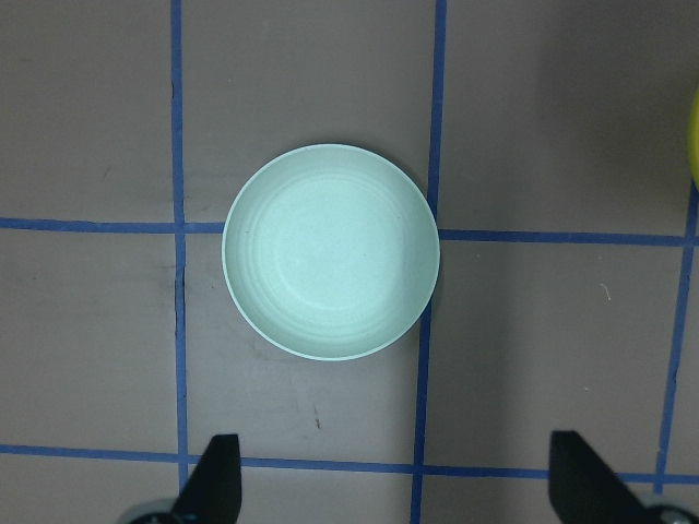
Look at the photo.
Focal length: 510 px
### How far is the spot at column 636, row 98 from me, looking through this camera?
About 458 millimetres.

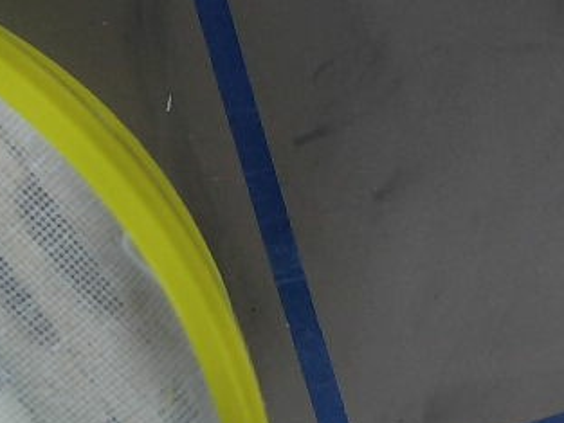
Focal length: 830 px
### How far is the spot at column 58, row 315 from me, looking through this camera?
About 170 millimetres.

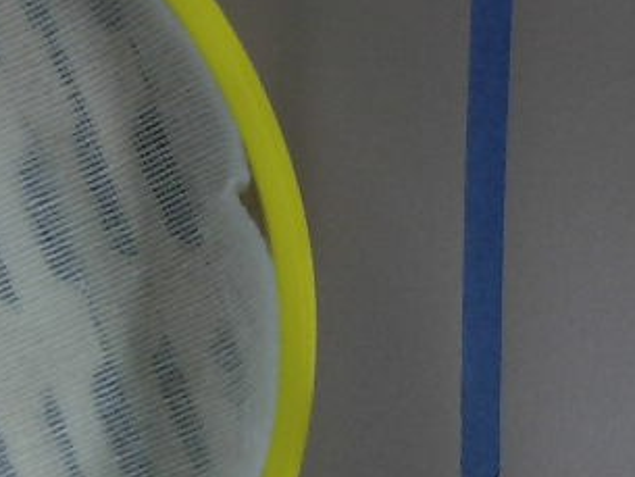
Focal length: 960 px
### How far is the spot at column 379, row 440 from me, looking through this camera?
About 241 millimetres.

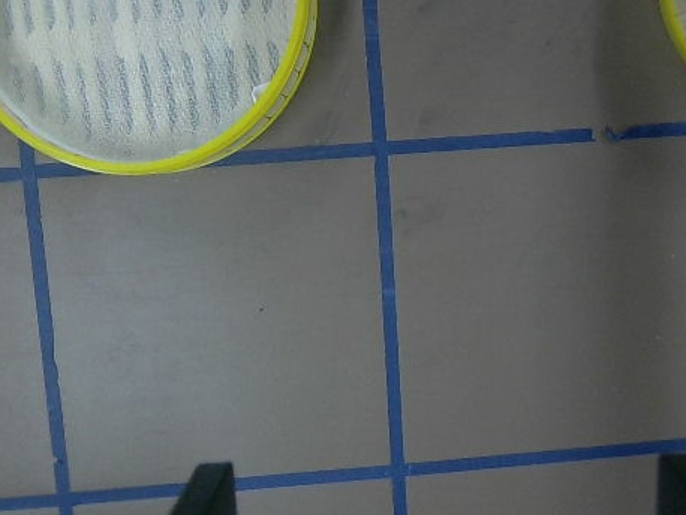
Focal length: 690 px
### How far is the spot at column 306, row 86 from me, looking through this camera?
About 479 millimetres.

